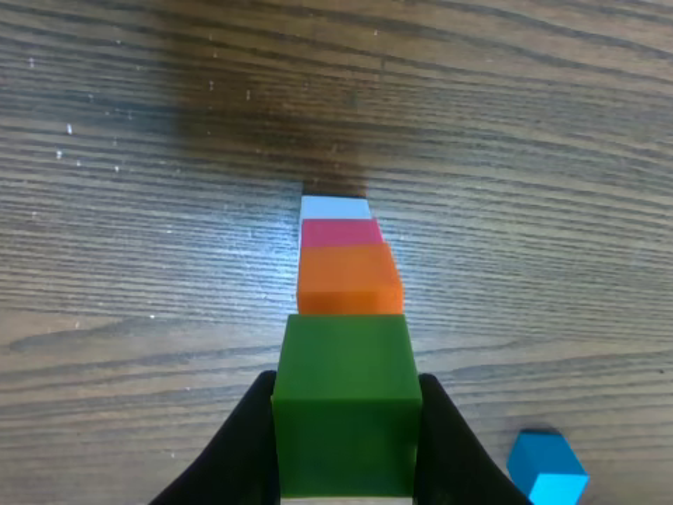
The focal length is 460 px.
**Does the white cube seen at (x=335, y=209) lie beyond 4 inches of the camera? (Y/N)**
Y

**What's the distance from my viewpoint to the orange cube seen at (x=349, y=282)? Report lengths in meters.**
0.115

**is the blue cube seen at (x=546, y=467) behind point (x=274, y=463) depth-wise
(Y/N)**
Y

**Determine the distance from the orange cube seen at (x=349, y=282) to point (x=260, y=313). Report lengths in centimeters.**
9.5

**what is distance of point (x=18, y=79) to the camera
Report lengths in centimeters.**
15.9

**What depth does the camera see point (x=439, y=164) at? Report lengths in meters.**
0.178

